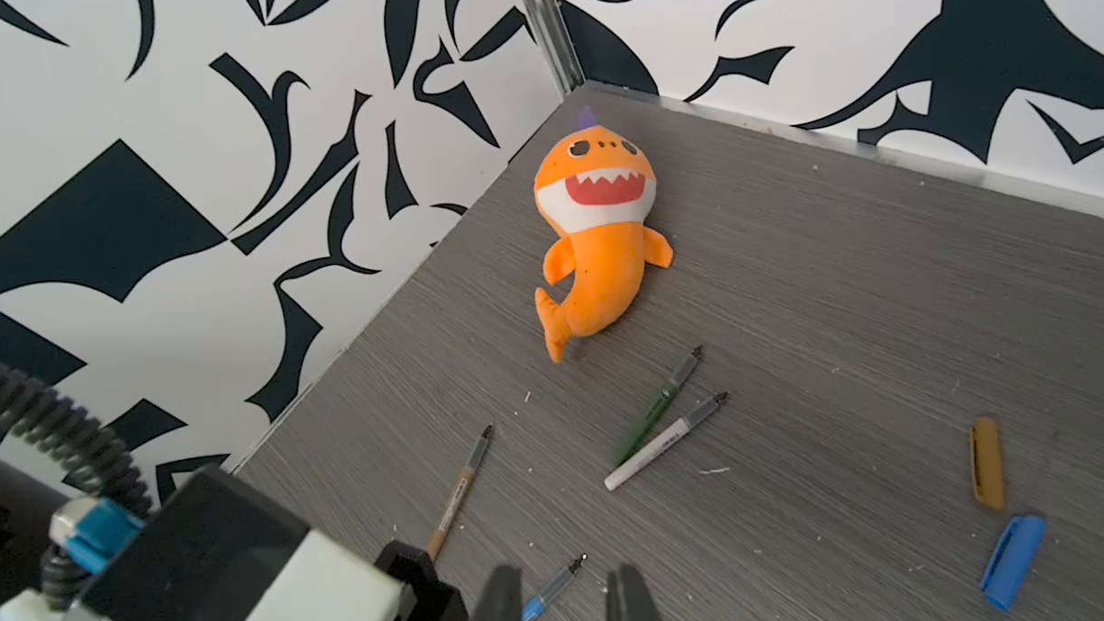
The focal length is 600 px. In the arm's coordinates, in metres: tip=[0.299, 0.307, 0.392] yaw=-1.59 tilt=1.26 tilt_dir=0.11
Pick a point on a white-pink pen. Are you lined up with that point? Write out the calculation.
White-pink pen: at (664, 441)
Spot straight below the gripper: below the image
Error right in the image ~ -0.055 m
Error up in the image ~ 0.207 m
Image right, in the arm's axes = (cos(yaw), sin(yaw)) = (cos(-1.59), sin(-1.59)) = (-0.019, -1.000)
Image up, in the arm's axes = (-sin(yaw), cos(yaw)) = (1.000, -0.019)
Move = error right * image right + error up * image up = -0.055 * (-0.019, -1.000) + 0.207 * (1.000, -0.019) = (0.208, 0.051) m
Goal = tip + move = (0.299, 0.307) + (0.208, 0.051) = (0.507, 0.358) m
Distance to move = sqrt(0.208**2 + 0.051**2) = 0.214 m
Lined up (within 0.02 m)? 0.214 >= 0.02, so no
